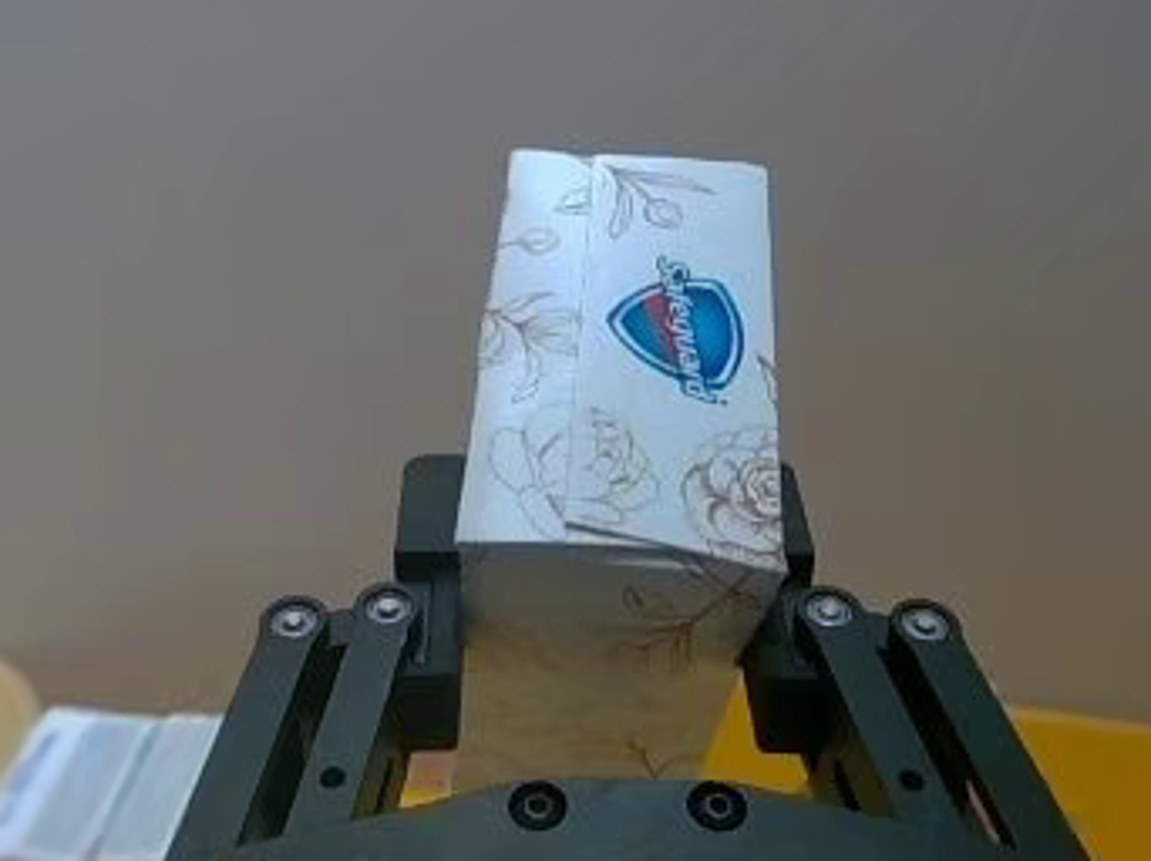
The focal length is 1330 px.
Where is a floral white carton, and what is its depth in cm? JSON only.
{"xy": [620, 502], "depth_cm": 15.0}
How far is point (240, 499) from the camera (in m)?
0.424
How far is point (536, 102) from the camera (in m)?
0.368
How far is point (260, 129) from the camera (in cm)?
38.1
